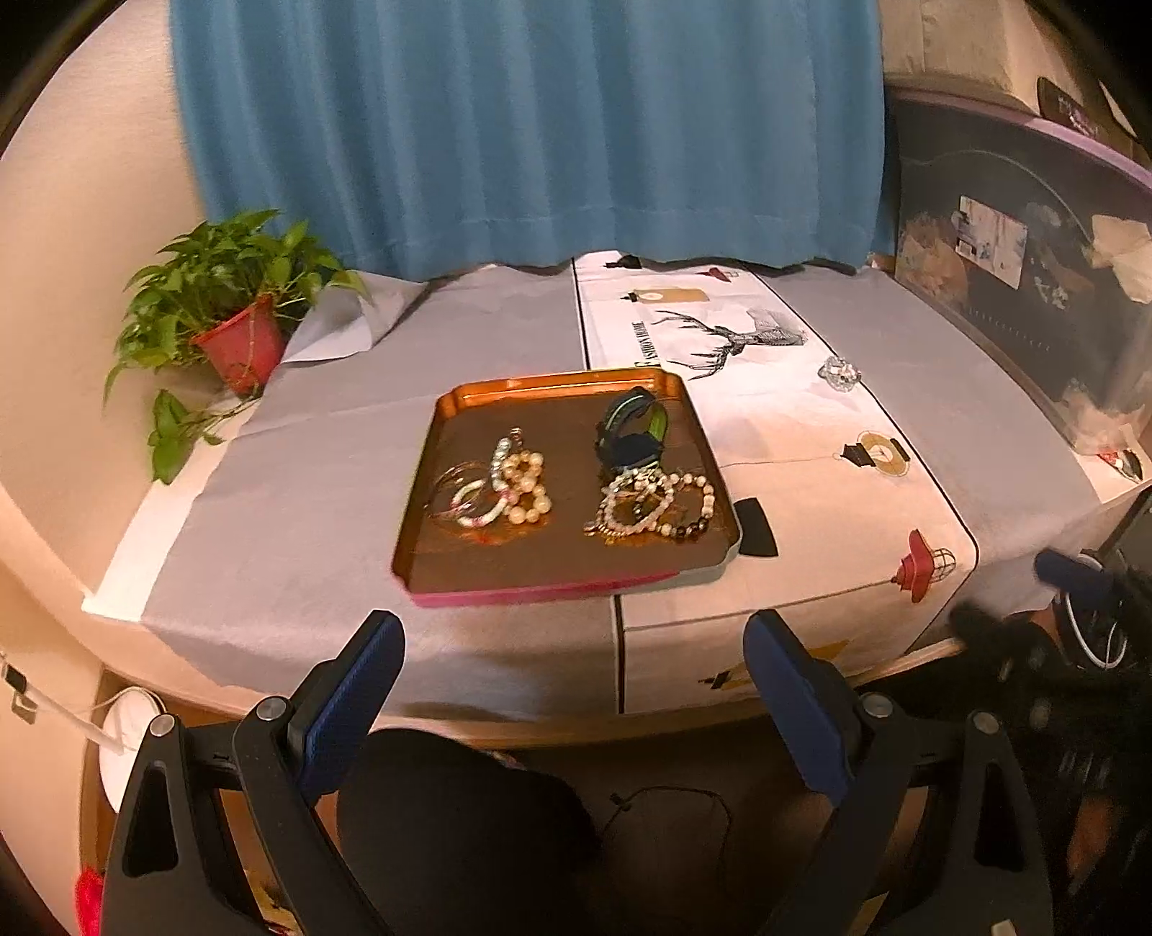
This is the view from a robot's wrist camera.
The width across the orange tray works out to 0.259 m.
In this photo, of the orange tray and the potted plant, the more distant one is the potted plant.
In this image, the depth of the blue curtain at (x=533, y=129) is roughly 0.525 m.
